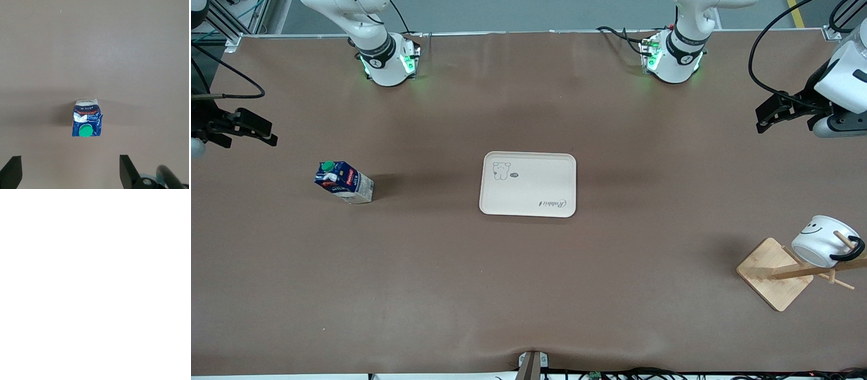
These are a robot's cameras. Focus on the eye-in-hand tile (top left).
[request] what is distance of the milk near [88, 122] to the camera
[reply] 40.3 centimeters
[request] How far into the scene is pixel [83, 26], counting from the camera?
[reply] 55.1 centimeters
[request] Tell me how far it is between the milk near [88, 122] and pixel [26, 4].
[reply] 44.1 centimeters
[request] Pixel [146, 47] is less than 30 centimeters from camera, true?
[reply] no
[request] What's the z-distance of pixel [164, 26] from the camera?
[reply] 56.3 centimeters
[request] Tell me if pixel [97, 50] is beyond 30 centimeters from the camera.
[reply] yes
